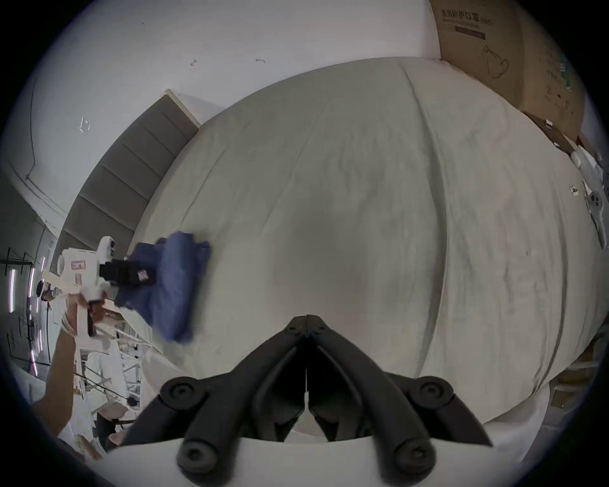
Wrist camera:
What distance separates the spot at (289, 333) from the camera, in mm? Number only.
81
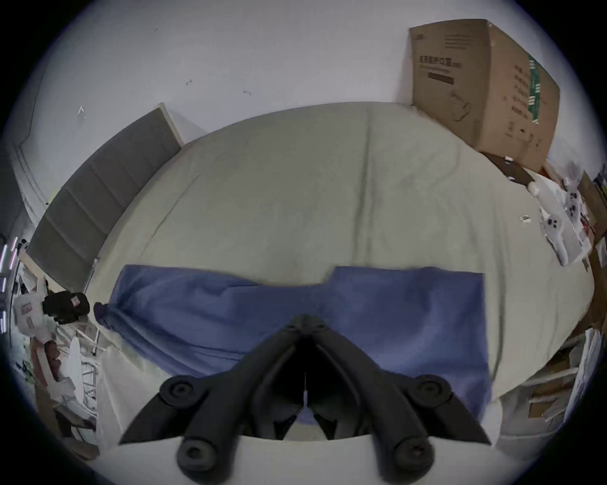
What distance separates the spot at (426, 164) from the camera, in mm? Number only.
316
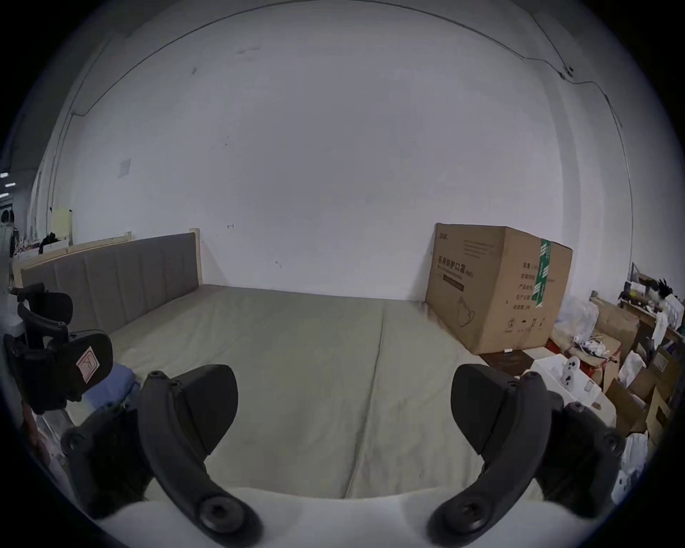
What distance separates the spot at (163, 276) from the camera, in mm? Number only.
805
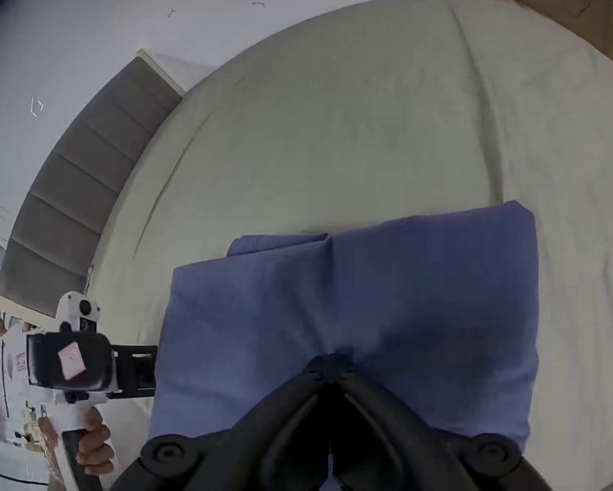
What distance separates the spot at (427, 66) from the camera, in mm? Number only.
202
